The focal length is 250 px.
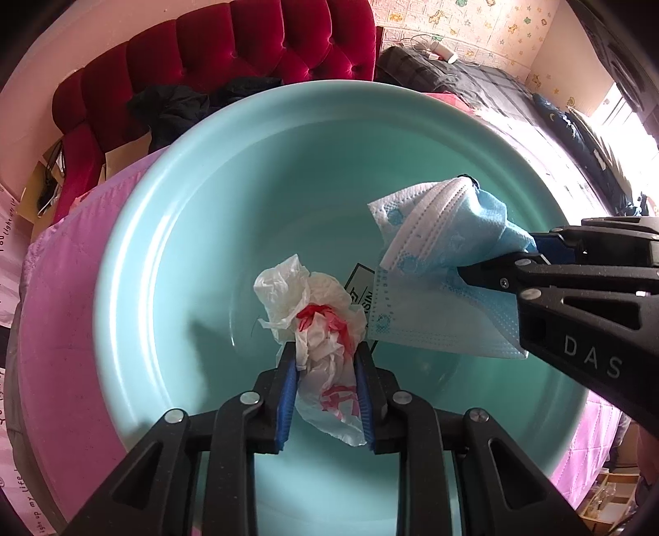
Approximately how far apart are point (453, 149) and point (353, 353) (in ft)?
0.502

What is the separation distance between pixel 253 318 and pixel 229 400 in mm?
94

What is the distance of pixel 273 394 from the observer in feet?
0.260

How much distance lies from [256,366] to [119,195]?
246 mm

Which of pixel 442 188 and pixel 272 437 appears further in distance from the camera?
pixel 442 188

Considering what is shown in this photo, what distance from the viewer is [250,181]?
0.486ft

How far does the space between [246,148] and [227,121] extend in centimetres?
2.2

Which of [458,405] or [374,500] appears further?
[458,405]

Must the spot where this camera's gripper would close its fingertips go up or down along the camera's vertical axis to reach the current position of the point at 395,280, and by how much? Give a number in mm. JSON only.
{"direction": "up", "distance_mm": 37}

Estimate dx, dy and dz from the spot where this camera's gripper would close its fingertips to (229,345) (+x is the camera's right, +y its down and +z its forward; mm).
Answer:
(-60, 3, 17)

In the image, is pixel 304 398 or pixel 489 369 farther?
pixel 489 369

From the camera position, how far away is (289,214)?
181 mm

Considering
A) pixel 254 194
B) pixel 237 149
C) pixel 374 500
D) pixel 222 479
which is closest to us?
pixel 222 479

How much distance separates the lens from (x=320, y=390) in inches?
4.14

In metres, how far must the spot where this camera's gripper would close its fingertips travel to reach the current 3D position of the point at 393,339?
0.040

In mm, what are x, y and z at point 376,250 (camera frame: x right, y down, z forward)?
(40, -27, 192)

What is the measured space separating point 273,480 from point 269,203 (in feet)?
0.554

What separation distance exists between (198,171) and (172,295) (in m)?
0.070

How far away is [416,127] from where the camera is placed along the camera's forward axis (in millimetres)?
144

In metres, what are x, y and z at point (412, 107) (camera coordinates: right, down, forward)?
(0.060, -0.123, 0.136)

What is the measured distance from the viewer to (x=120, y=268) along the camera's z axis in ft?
0.282

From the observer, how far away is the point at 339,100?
13.6 centimetres

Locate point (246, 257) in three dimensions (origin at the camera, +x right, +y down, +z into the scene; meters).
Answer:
(-0.054, -0.019, 0.168)

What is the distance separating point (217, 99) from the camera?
577mm

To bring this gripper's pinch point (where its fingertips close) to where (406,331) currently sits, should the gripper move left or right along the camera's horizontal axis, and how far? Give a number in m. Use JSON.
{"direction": "right", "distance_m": 0.045}

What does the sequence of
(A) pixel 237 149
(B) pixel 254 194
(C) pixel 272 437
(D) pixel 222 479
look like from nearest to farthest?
1. (D) pixel 222 479
2. (C) pixel 272 437
3. (A) pixel 237 149
4. (B) pixel 254 194

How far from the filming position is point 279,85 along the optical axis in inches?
23.84
